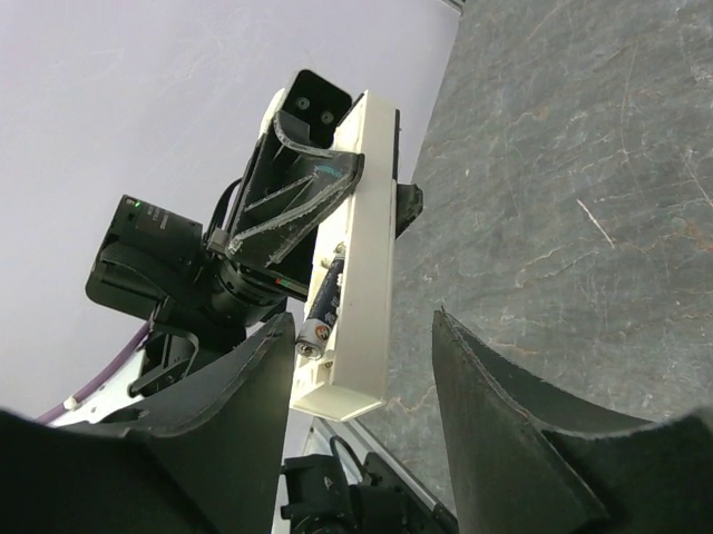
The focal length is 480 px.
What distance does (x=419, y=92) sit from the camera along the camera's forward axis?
0.839 m

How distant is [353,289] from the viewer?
166 mm

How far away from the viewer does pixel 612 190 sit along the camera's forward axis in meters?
0.419

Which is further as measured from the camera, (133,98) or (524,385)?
(133,98)

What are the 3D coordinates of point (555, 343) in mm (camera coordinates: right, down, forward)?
(180, 69, 428)

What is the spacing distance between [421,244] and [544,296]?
0.825 feet

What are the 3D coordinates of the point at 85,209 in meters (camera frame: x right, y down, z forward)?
(-0.371, -0.079, 0.665)

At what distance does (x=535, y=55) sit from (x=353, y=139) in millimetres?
460

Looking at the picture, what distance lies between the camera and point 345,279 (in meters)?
0.167

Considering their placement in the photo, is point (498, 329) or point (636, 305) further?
point (498, 329)

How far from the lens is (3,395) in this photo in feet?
2.136

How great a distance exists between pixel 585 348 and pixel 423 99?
1.899 feet

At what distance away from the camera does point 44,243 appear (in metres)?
0.650

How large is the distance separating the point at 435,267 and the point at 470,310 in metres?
0.107

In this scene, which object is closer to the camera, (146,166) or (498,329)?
(498,329)

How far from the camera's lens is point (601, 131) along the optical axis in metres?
0.450

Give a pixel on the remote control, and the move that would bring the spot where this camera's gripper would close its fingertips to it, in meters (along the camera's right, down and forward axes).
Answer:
(362, 249), offset (0.000, -0.024, 0.027)

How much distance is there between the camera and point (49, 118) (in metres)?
0.638
